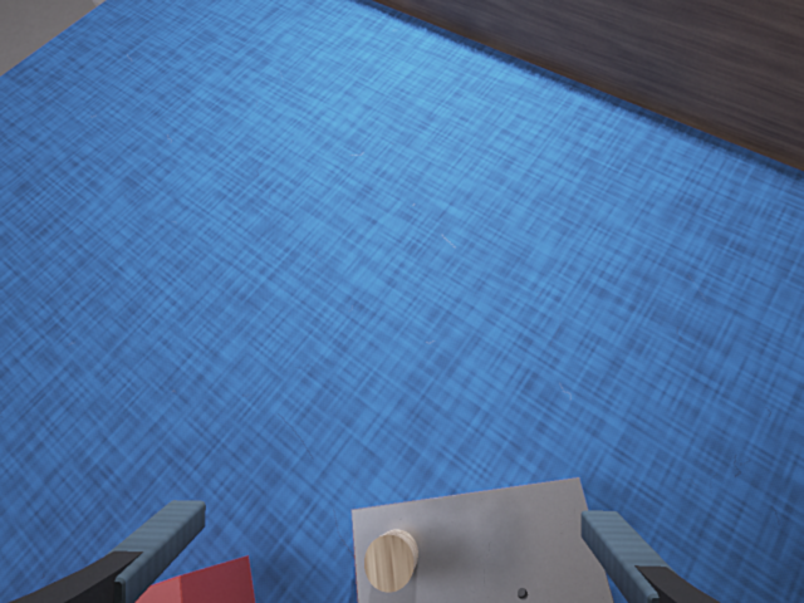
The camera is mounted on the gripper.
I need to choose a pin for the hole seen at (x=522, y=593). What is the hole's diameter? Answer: 0.5cm
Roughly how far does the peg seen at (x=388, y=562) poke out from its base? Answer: 3.2cm
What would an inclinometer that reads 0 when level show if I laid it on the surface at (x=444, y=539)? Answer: 0 degrees
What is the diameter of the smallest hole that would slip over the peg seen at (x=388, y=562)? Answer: 2.0cm
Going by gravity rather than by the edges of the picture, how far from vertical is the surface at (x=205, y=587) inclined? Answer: 0 degrees
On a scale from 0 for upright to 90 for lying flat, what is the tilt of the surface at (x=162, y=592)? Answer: 90 degrees
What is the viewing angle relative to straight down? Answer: 24 degrees
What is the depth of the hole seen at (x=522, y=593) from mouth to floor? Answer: 0.8cm
